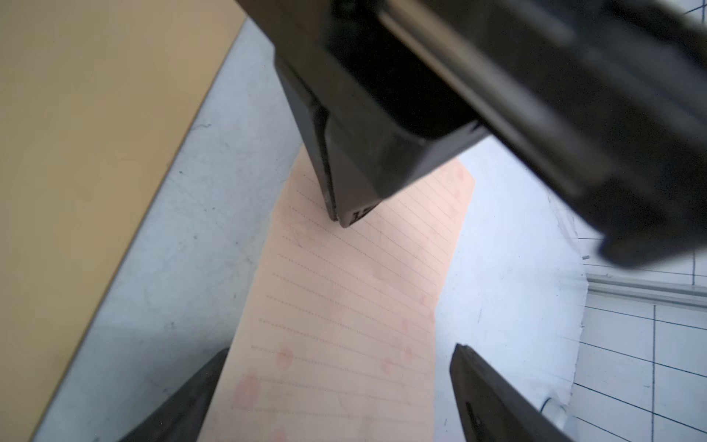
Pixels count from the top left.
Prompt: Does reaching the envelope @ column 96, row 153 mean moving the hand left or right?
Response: Hmm, left.

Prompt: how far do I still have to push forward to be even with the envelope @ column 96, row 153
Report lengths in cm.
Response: The envelope @ column 96, row 153: 1.0 centimeters.

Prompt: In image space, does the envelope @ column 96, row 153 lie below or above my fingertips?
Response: The envelope @ column 96, row 153 appears above the fingertips in the image.

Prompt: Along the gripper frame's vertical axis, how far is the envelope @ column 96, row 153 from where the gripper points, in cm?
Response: Just 7.2 centimeters up.

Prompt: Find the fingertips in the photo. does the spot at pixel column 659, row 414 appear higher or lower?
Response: In the photo, the spot at pixel column 659, row 414 appears lower than the fingertips.

